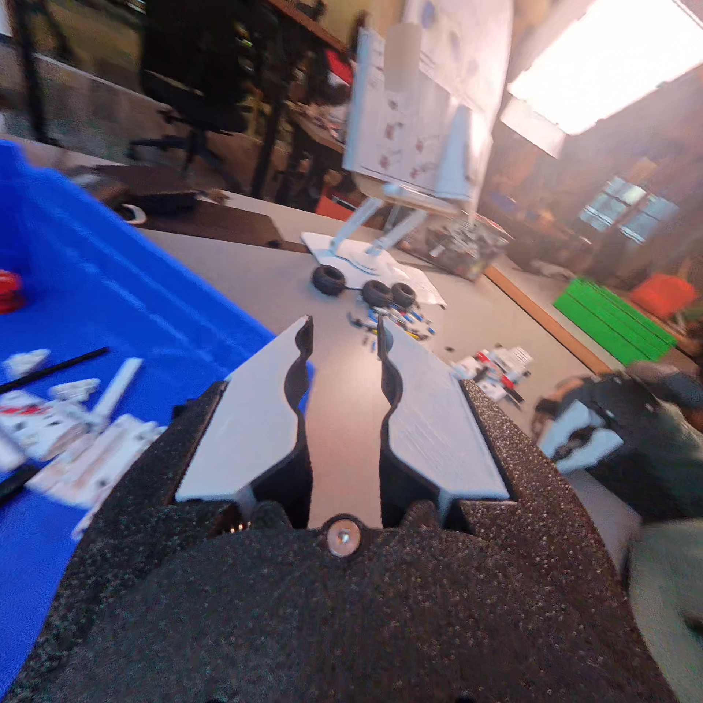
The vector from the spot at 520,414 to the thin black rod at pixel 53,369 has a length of 54.6 cm.
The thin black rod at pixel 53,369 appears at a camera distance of 21.3 cm.
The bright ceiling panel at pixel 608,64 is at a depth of 56.3 cm.
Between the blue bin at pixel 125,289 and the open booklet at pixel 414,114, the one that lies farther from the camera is the open booklet.
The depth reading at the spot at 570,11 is 49.9 cm.
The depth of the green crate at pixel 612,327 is 79.8 cm.
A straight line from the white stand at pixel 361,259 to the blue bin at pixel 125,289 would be 42.4 cm long.
